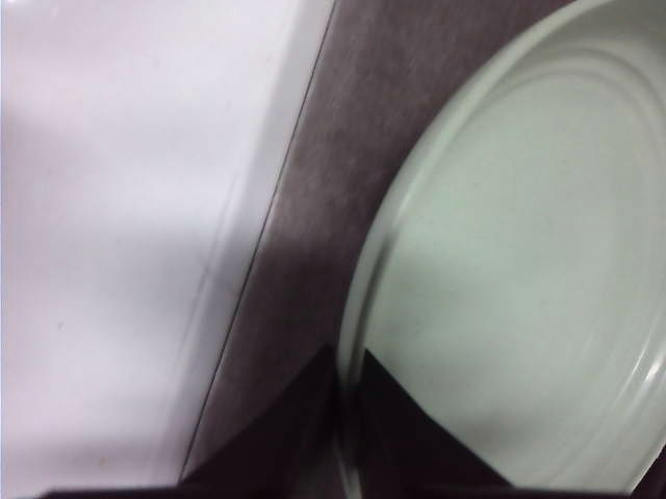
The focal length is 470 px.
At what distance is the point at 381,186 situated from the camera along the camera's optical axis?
0.591 ft

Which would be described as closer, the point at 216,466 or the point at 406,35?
the point at 216,466

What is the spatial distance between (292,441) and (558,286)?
124 millimetres

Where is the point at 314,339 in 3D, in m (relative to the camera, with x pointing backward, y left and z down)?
(-0.185, 0.010, 0.036)

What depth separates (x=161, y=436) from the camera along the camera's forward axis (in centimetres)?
16.9

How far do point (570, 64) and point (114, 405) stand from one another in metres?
0.180

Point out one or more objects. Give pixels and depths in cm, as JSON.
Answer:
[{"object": "green plate", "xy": [500, 281], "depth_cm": 15.3}]

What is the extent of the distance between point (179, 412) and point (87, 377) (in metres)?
0.034

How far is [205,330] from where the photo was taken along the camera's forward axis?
16.7cm

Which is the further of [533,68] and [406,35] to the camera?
[406,35]

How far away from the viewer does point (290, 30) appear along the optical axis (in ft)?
0.502

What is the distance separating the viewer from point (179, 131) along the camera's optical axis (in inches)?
5.79

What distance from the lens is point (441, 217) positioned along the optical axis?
5.29 inches

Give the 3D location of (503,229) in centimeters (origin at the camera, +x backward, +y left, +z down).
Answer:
(-14.7, -5.1, -0.6)

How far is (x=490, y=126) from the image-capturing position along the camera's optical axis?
133 millimetres

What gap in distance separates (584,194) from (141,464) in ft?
0.593

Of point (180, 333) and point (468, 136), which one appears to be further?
point (180, 333)

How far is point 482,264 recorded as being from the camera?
147 millimetres
